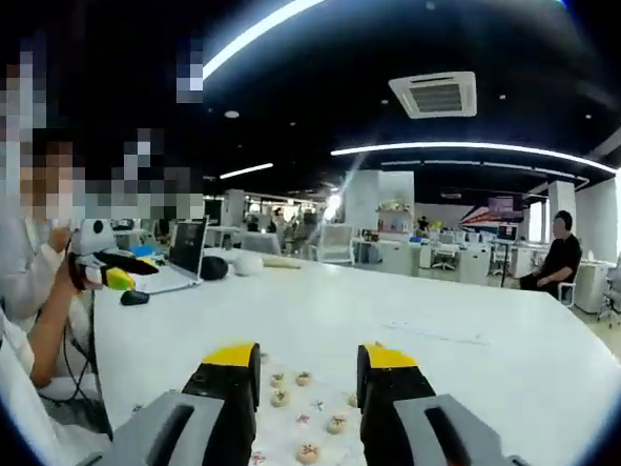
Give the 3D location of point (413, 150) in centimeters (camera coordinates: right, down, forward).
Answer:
(224.3, -180.7, 425.0)

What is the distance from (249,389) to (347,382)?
0.299 meters

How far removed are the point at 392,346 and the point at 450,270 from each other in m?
4.927

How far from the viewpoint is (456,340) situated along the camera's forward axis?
1.269 feet

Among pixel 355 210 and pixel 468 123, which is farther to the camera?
pixel 355 210

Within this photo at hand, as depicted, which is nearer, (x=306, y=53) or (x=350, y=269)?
(x=350, y=269)

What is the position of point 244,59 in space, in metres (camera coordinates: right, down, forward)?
(-0.658, -1.774, 1.670)

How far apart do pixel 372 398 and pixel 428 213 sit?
220.95 inches

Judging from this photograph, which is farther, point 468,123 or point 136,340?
point 468,123

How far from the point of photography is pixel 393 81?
5.775 feet

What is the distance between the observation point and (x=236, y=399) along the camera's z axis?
0.057m

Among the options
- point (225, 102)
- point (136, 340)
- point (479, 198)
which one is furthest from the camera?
point (479, 198)

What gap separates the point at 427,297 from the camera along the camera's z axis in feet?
2.307

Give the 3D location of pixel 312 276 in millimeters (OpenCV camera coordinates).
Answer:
(10, 197, 1005)

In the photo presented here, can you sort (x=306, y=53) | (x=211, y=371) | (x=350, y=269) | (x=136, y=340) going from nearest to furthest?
(x=211, y=371) < (x=136, y=340) < (x=350, y=269) < (x=306, y=53)

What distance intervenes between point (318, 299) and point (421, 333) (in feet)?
1.162

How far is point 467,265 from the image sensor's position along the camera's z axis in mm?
2449

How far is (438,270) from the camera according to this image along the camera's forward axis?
4.385m

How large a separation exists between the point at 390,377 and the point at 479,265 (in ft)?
10.630

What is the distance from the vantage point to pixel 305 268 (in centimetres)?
115.7

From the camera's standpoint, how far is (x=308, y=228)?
16.404 feet

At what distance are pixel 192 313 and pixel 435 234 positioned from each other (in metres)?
5.194

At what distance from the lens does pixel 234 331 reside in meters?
0.442
